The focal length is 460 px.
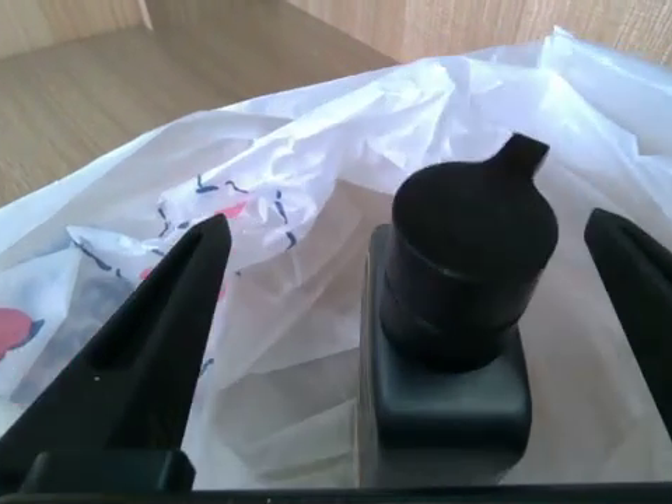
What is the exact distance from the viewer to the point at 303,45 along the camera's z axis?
394 millimetres

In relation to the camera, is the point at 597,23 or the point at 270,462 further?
the point at 597,23

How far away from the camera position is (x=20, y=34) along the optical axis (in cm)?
37.0

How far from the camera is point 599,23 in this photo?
0.24 m

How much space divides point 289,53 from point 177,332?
34.2 centimetres

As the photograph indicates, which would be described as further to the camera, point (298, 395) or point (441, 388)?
point (298, 395)

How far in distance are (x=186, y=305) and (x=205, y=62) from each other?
0.32 metres

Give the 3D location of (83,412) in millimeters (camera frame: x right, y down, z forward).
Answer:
(-37, 23, 68)

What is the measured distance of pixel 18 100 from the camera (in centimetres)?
31.2

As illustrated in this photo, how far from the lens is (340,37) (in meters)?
0.41

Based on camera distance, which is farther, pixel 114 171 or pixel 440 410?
pixel 114 171

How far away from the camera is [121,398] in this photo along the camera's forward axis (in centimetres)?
7.0

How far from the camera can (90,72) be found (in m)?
0.34

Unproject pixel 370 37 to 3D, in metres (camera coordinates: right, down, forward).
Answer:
(0.030, -0.188, 0.393)

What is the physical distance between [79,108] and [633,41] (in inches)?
13.29

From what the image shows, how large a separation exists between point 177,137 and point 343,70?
0.823ft

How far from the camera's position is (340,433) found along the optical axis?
18.1cm
